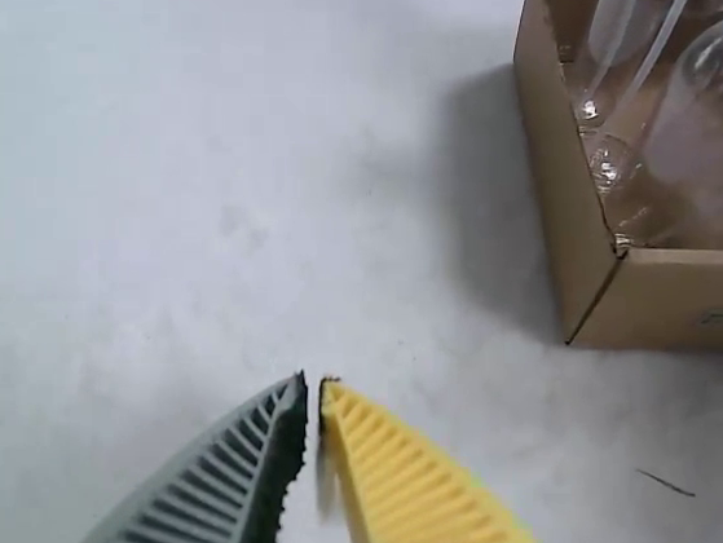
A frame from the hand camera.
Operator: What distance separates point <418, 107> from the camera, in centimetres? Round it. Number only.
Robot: 26
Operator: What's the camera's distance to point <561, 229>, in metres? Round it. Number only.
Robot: 0.20
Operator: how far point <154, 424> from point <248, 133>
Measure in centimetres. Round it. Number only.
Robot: 13
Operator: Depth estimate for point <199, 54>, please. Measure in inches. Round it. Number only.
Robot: 11
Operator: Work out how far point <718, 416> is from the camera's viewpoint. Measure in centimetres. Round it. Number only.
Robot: 18
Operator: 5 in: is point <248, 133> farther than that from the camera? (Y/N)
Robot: Y
